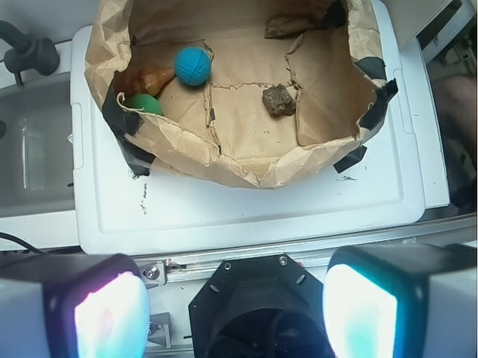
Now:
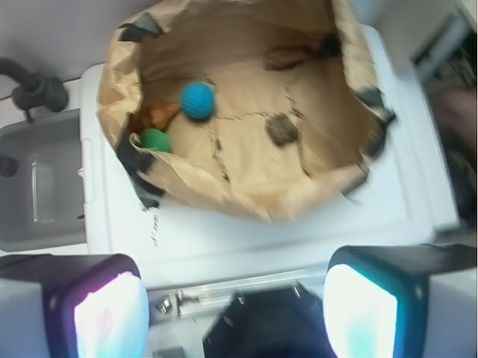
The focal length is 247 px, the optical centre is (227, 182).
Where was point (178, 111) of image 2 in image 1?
[173, 77]
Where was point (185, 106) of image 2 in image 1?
[180, 71]
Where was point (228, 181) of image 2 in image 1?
[219, 150]
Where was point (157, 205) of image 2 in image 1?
[147, 173]
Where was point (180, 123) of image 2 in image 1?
[174, 90]
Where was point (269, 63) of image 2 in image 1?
[271, 31]
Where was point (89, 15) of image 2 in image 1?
out of view
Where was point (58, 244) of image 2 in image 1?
[47, 210]
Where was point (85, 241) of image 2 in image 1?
[74, 207]
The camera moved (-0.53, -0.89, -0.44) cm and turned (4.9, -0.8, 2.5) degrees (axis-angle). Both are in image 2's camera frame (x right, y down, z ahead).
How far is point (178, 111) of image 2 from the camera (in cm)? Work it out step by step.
Same point in image 1: (173, 77)
Lens distortion: small
Without the rotation = (173, 77) rotated by (-4.9, 0.8, -2.5) degrees = (174, 104)
Parallax in y = 104 - 111 = -7 px, too small to triangulate
Depth ≈ 30.6 cm
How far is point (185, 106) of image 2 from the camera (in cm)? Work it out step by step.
Same point in image 1: (180, 71)
Lens distortion: small
Without the rotation = (180, 71) rotated by (-4.9, 0.8, -2.5) degrees = (181, 98)
Parallax in y = 98 - 106 = -8 px, too small to triangulate
Depth ≈ 27.7 cm
